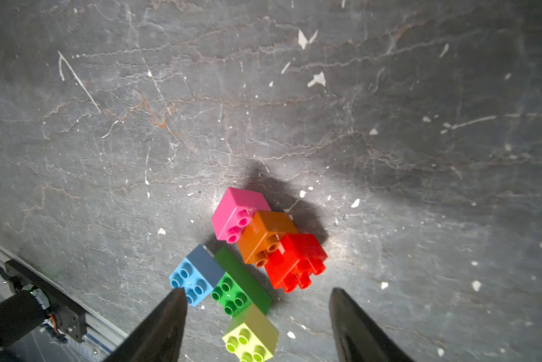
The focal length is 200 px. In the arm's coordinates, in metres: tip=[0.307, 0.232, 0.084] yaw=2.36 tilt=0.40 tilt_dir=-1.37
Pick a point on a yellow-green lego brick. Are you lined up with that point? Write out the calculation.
Yellow-green lego brick: pixel (250, 338)
Where the gripper would land: (283, 248)
Error right in the picture ≈ -0.022 m
Error up in the picture ≈ -0.074 m
Picture right, in the arm's axes = (cos(yaw), sin(yaw)) = (cos(2.36), sin(2.36)) = (-0.710, 0.704)
Picture up, in the arm's axes = (-sin(yaw), cos(yaw)) = (-0.704, -0.710)
Move = error right * picture right + error up * picture up = -0.022 * (-0.710, 0.704) + (-0.074) * (-0.704, -0.710) = (0.068, 0.037) m
Target = tip + move = (0.307, 0.232) + (0.068, 0.037) = (0.375, 0.269) m
Length of the move = sqrt(0.068^2 + 0.037^2) = 0.077 m
Lined up (within 0.02 m)? 0.077 >= 0.02, so no
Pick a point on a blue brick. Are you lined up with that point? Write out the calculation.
Blue brick: pixel (198, 274)
Where the gripper would land: (283, 248)
Error right in the picture ≈ -0.066 m
Error up in the picture ≈ -0.032 m
Picture right, in the arm's axes = (cos(yaw), sin(yaw)) = (cos(2.36), sin(2.36)) = (-0.710, 0.704)
Picture up, in the arm's axes = (-sin(yaw), cos(yaw)) = (-0.704, -0.710)
Move = error right * picture right + error up * picture up = -0.066 * (-0.710, 0.704) + (-0.032) * (-0.704, -0.710) = (0.069, -0.024) m
Target = tip + move = (0.307, 0.232) + (0.069, -0.024) = (0.376, 0.208) m
Length of the move = sqrt(0.069^2 + (-0.024)^2) = 0.073 m
Lined up (within 0.02 m)? 0.073 >= 0.02, so no
